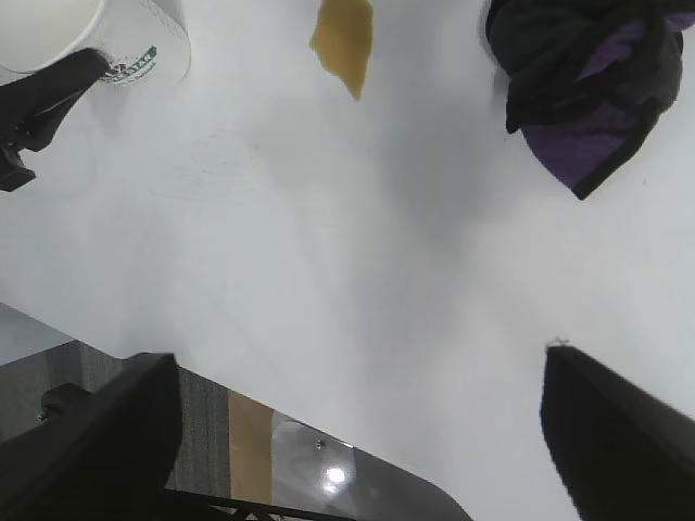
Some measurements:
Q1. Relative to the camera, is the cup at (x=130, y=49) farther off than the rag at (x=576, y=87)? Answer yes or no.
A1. Yes.

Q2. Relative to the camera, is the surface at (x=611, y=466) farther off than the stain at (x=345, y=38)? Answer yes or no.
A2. No.

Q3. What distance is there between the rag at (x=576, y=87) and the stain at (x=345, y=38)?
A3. 0.164 meters.

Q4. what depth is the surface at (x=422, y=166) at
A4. 0.344 meters.

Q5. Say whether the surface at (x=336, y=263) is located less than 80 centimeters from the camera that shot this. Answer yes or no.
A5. Yes.

